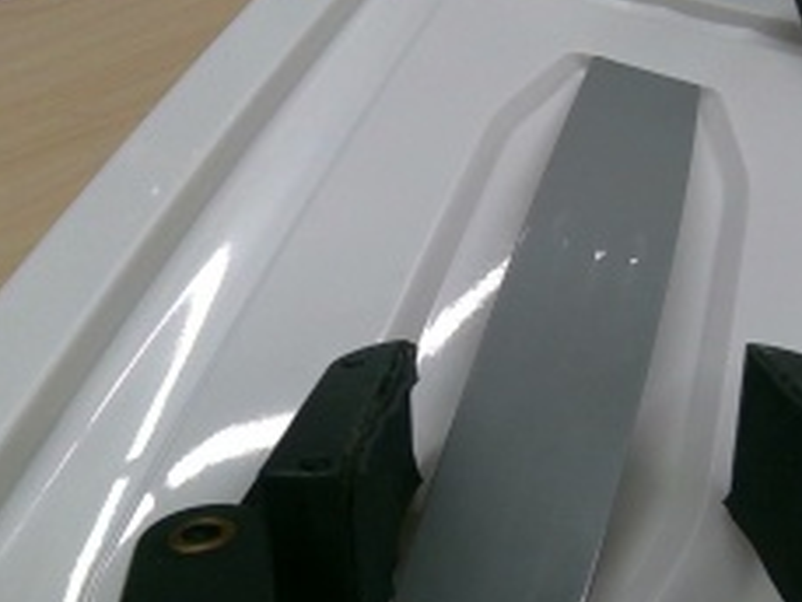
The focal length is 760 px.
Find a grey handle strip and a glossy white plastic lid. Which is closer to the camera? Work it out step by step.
Grey handle strip: pixel (502, 558), depth ~ 9.6 cm
Glossy white plastic lid: pixel (285, 232), depth ~ 13.3 cm
Compare the depths: 9.6 < 13.3
Closer to the camera: grey handle strip
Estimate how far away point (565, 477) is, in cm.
10.2
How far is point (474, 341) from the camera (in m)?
0.124
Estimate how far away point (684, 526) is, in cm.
10.5
